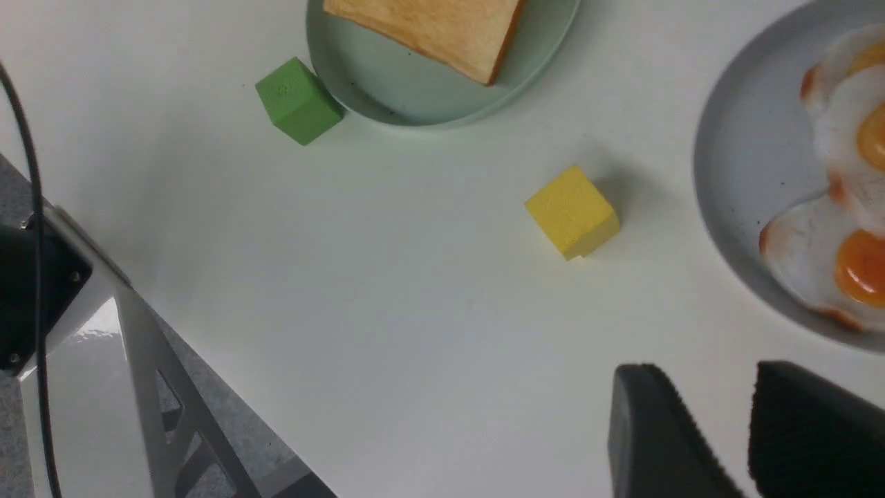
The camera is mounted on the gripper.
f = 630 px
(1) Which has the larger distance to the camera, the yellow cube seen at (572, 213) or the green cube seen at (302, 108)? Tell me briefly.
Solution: It would be the green cube.
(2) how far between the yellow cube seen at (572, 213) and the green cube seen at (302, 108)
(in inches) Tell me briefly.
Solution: I'd say 7.4 inches.
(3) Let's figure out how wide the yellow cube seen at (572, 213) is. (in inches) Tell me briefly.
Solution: Something like 1.3 inches.
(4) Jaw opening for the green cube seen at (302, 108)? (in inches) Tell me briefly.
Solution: I'd estimate 1.5 inches.
